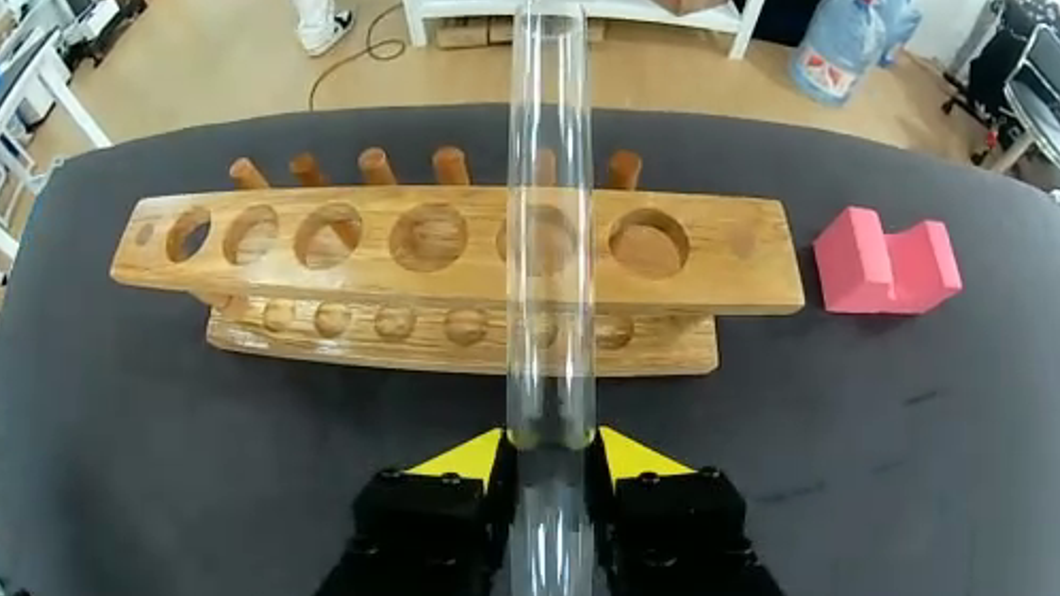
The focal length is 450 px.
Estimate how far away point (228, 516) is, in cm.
14.3
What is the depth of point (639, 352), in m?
0.179
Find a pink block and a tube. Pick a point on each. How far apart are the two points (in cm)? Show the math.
Pink block: at (873, 273), depth ≈ 17.4 cm
Tube: at (552, 337), depth ≈ 9.8 cm
Gap across the image ≈ 14.8 cm
Depth gap = 17.4 - 9.8 = 7.6 cm
Distance = √(gap across the image² + depth gap²) = √(14.8² + 7.6²) = 16.6 cm
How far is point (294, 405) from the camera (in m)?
0.171
